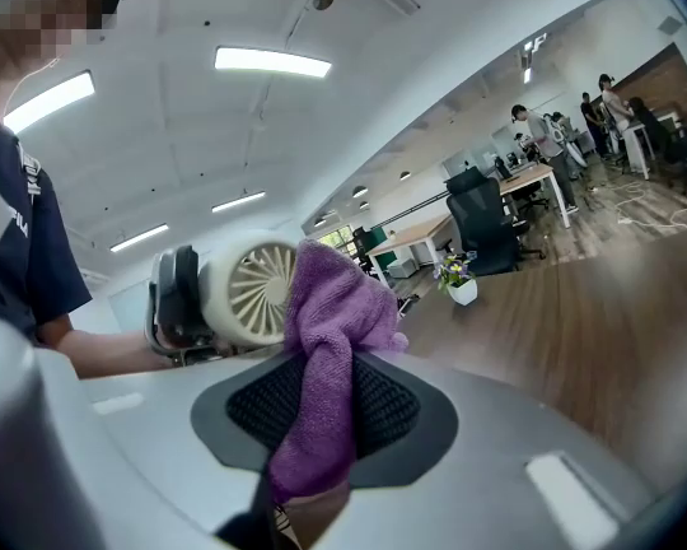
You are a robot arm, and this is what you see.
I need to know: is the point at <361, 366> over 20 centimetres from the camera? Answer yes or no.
No
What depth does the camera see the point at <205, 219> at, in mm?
4291 millimetres
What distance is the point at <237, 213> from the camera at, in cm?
492.1 centimetres
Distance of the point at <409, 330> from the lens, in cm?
58.2 centimetres
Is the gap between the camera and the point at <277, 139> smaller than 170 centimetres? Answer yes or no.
No
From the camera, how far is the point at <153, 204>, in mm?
2949 millimetres
